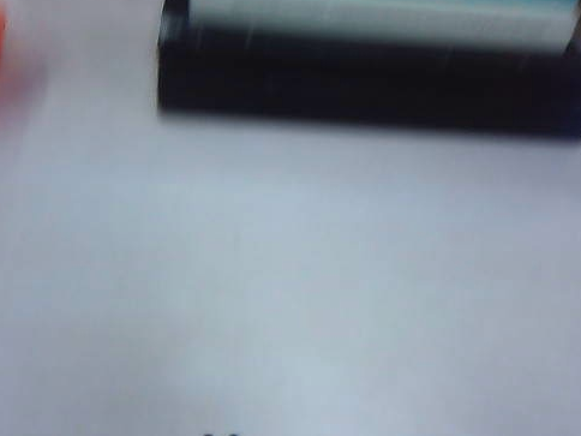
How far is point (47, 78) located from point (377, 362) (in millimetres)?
293

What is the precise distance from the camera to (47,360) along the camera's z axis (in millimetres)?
220

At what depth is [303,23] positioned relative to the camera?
1.164 ft

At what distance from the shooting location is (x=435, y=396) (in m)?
0.229

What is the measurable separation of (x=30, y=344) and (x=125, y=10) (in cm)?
33.1

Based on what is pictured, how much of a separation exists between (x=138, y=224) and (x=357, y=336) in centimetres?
12.6

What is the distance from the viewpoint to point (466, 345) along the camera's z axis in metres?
0.250

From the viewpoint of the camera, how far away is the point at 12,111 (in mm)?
342

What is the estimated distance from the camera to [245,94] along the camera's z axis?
0.350m

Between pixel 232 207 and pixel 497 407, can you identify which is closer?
pixel 497 407

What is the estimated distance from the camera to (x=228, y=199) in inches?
11.98

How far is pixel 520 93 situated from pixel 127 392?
11.92 inches

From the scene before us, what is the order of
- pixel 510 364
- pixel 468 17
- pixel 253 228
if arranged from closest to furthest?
1. pixel 510 364
2. pixel 253 228
3. pixel 468 17

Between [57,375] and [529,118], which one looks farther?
[529,118]

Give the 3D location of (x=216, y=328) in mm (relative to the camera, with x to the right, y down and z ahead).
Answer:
(-33, 49, 241)

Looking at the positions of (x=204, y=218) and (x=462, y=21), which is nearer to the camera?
(x=204, y=218)

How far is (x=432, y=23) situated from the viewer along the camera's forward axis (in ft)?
1.183

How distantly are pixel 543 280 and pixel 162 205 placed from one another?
0.666 feet

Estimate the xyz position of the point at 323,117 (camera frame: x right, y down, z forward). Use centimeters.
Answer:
(2.2, -6.7, 36.3)

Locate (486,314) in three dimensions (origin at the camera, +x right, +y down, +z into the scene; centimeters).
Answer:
(9.4, 4.6, 26.5)

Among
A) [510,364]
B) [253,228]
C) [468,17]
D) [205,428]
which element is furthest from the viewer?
[468,17]

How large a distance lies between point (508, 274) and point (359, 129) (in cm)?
13.9

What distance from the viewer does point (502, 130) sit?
37.6cm
